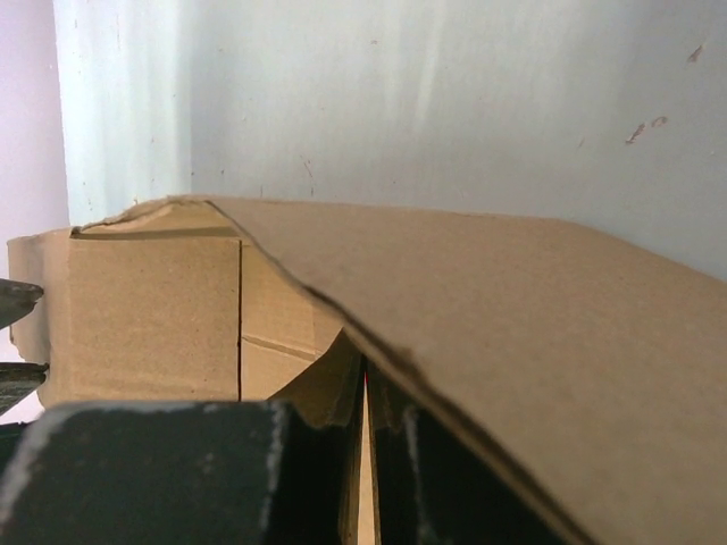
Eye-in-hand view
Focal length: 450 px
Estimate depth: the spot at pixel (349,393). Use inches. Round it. It's roughly 3 in from the lens.
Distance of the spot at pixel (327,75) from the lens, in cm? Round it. 16 cm.
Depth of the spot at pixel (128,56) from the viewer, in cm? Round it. It's about 33 cm away.
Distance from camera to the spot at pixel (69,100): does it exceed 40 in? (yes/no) No
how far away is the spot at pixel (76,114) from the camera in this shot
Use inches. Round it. I'd say 19 in.
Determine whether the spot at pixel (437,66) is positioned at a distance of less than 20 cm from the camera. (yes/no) Yes
